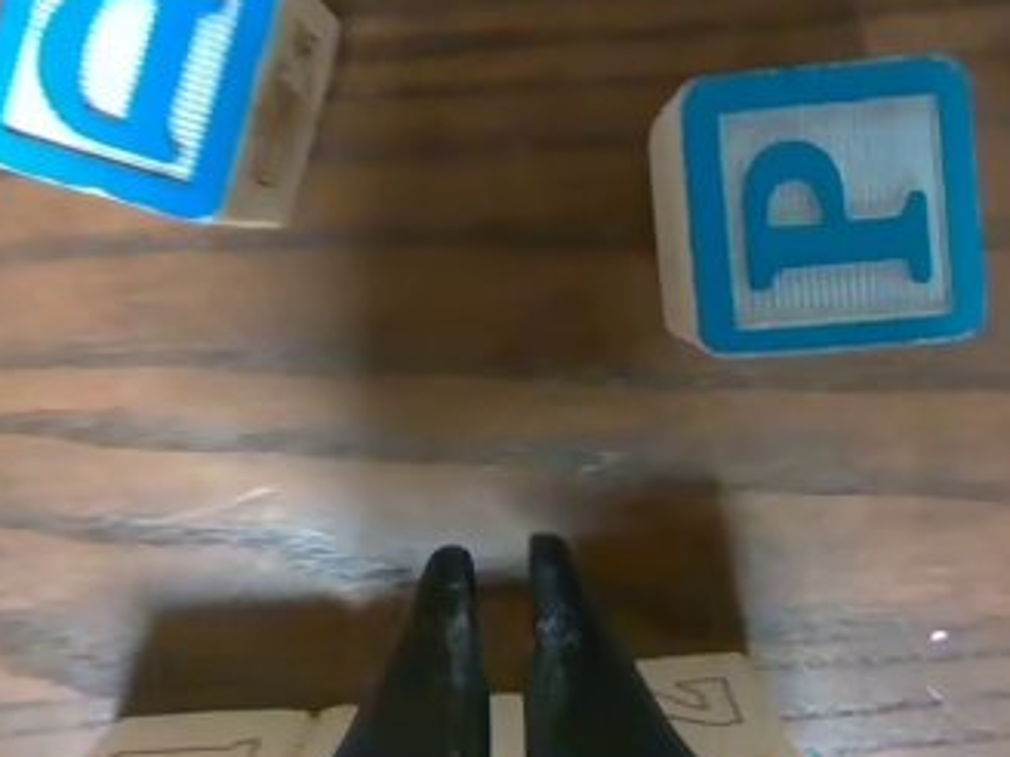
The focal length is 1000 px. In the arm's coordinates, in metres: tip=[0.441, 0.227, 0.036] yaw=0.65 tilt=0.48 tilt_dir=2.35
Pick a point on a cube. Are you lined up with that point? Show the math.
Cube: pixel (808, 158)
Where the gripper would land: (493, 535)
Offset right in the picture ≈ 0.034 m
Offset up in the picture ≈ 0.046 m
Picture right, in the arm's axes = (cos(yaw), sin(yaw)) = (cos(0.65), sin(0.65)) = (0.796, 0.605)
Picture up, in the arm's axes = (-sin(yaw), cos(yaw)) = (-0.605, 0.796)
Move = offset right × picture right + offset up × picture up = 0.034 × (0.796, 0.605) + 0.046 × (-0.605, 0.796) = (-0.001, 0.057) m
Goal = tip + move = (0.441, 0.227) + (-0.001, 0.057) = (0.440, 0.284) m
Distance to move = √((-0.001)² + 0.057²) = 0.057 m
Lined up (within 0.02 m)? 0.057 ≥ 0.02, so no
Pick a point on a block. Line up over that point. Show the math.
Block: pixel (164, 38)
Where the gripper would land: (493, 535)
Offset right in the picture ≈ -0.034 m
Offset up in the picture ≈ 0.059 m
Picture right, in the arm's axes = (cos(yaw), sin(yaw)) = (cos(0.65), sin(0.65)) = (0.796, 0.605)
Picture up, in the arm's axes = (-sin(yaw), cos(yaw)) = (-0.605, 0.796)
Move = offset right × picture right + offset up × picture up = -0.034 × (0.796, 0.605) + 0.059 × (-0.605, 0.796) = (-0.063, 0.026) m
Goal = tip + move = (0.441, 0.227) + (-0.063, 0.026) = (0.378, 0.253) m
Distance to move = √((-0.063)² + 0.026²) = 0.068 m
Lined up before moving (within 0.02 m)? 0.068 ≥ 0.02, so no
